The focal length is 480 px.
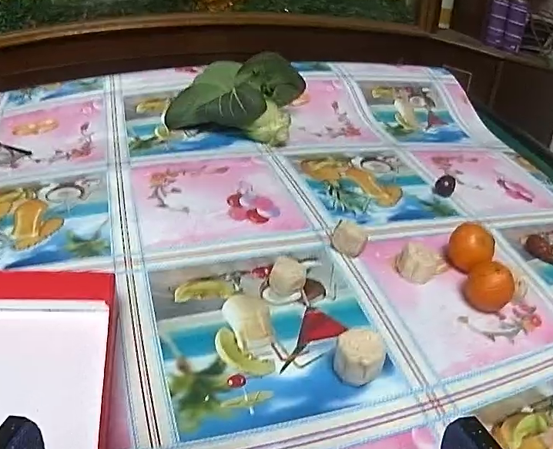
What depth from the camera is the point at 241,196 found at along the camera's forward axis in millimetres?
369

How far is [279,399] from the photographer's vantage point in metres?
0.22

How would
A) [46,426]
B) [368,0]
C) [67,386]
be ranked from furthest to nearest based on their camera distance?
[368,0] > [67,386] > [46,426]

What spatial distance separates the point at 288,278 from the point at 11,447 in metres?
0.21

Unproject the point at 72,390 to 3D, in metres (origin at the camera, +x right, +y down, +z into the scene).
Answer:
(-0.096, 0.077, 0.200)

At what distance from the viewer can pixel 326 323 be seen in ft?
0.86

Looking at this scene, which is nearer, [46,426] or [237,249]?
[46,426]

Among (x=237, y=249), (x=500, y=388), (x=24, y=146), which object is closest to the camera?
(x=500, y=388)

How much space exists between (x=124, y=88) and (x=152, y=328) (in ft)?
1.15

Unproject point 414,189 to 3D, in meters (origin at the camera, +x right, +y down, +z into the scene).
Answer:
(0.123, -0.033, 0.412)

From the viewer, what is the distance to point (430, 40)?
4.389 feet

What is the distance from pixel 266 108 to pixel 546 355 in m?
0.32

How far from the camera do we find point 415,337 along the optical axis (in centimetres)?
26.0

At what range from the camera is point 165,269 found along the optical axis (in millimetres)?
289

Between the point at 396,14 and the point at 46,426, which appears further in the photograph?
the point at 396,14

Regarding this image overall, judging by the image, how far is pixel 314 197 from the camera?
37.7 centimetres

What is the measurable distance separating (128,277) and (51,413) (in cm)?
10.7

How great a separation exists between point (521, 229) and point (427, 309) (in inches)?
6.53

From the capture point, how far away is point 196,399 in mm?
212

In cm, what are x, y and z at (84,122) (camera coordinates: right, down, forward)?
(-19.8, -11.2, 46.3)

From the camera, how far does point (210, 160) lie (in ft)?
1.37

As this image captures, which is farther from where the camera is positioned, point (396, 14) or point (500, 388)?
point (396, 14)

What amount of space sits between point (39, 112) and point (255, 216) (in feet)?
0.96
